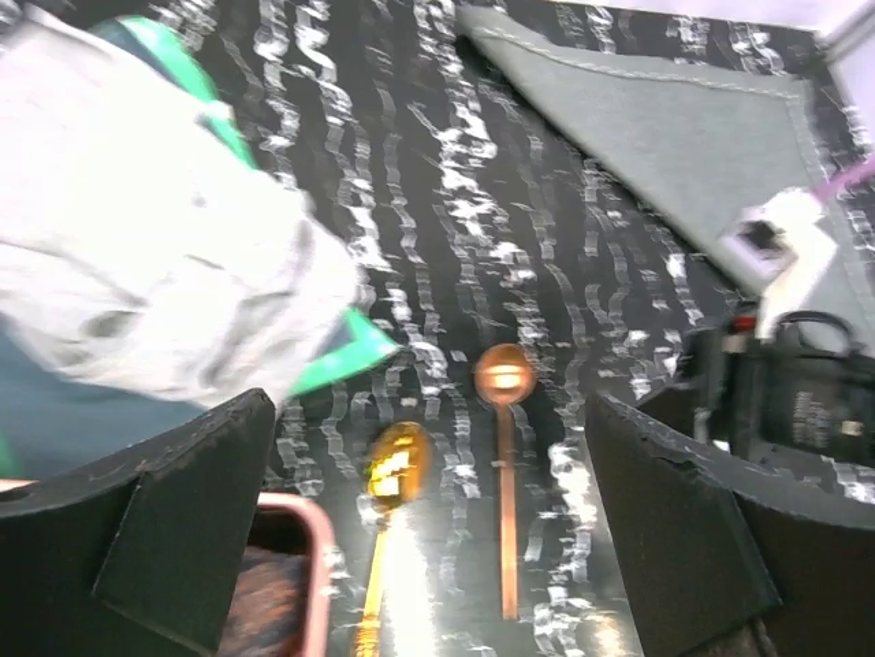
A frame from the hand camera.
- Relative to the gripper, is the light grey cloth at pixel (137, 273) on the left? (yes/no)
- Yes.
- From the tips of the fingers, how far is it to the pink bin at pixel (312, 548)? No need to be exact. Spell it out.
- Twenty-one centimetres.
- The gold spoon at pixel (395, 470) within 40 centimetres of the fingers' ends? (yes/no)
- Yes.
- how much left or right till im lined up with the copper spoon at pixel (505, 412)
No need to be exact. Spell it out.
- Six centimetres right.
